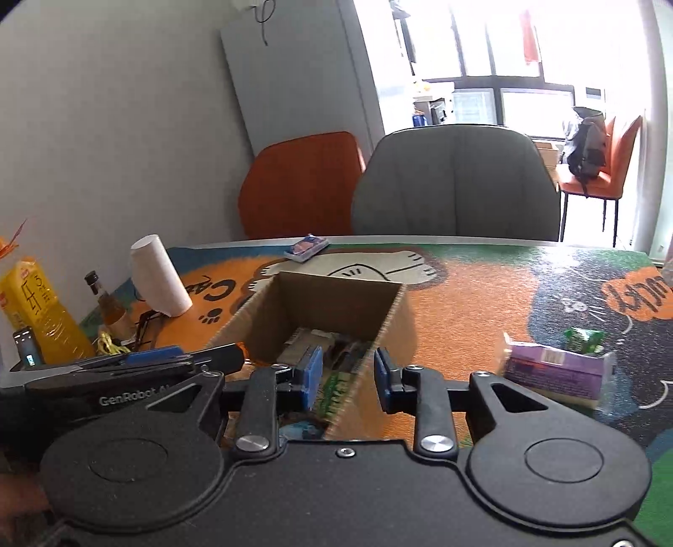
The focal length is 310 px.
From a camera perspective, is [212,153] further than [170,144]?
Yes

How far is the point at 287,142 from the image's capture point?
0.981 metres

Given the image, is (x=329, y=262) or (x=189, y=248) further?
(x=189, y=248)

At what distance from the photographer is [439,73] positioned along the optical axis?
8.135 ft

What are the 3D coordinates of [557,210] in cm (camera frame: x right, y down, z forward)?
(43.3, -14.1, 52.7)

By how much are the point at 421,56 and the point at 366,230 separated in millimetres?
2772

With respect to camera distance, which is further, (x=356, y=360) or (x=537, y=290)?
(x=537, y=290)

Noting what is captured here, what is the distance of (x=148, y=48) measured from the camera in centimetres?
63.8

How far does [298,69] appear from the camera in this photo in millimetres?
855

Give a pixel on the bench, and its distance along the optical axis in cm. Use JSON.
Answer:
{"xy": [463, 315], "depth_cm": 37.5}

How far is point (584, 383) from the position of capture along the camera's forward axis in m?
0.216

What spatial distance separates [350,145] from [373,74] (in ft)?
0.799

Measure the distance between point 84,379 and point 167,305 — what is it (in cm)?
44.1

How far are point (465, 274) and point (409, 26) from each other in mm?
3099

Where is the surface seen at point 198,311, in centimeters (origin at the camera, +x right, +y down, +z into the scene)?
(-25.7, 5.7, 50.7)

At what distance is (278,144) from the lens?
992 mm

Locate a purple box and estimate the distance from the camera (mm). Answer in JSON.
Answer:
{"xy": [555, 370], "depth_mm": 241}

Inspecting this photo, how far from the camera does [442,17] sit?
211.1 cm

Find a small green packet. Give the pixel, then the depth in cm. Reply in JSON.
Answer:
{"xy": [583, 338], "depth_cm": 25.4}

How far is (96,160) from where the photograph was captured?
0.604 m
